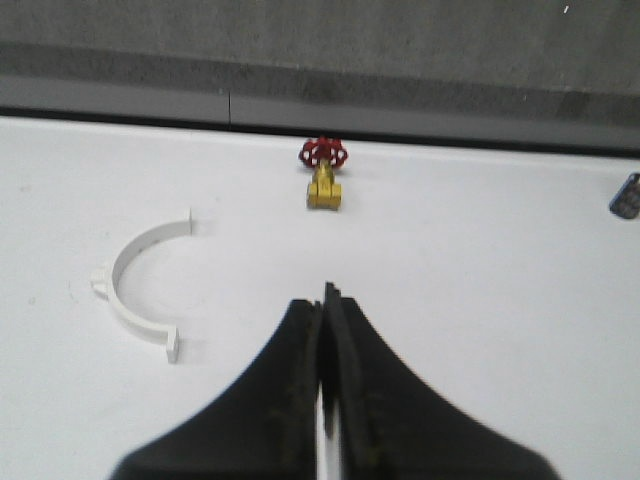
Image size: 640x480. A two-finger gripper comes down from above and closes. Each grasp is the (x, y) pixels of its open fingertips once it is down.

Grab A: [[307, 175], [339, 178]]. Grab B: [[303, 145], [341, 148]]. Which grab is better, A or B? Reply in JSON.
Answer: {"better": "A", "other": "misses"}

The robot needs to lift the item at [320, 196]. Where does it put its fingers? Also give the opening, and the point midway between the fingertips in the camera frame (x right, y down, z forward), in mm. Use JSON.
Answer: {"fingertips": [[302, 175], [343, 179]], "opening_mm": 43, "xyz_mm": [2, -42, 513]}

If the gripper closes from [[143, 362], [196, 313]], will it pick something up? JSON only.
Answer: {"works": false, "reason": "off_balance"}

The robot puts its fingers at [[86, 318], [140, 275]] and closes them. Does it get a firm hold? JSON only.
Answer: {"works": true}

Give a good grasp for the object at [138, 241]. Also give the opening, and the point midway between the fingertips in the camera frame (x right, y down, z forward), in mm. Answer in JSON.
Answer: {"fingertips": [[94, 310], [133, 282]], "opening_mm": 37, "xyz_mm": [-167, 63, 399]}

